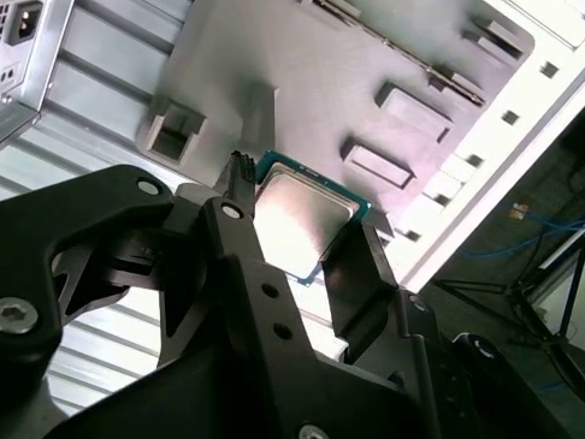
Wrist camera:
- For this image, determine the depth of the spot at (139, 345).
- 0.468 m
- Tell me the distance from the viewpoint to the spot at (459, 122).
- 0.364 m
- What's the z-distance of the spot at (524, 112) from the camera?
- 0.373 m
- From this vantage point, how far off is the spot at (394, 73)?
- 0.346 m
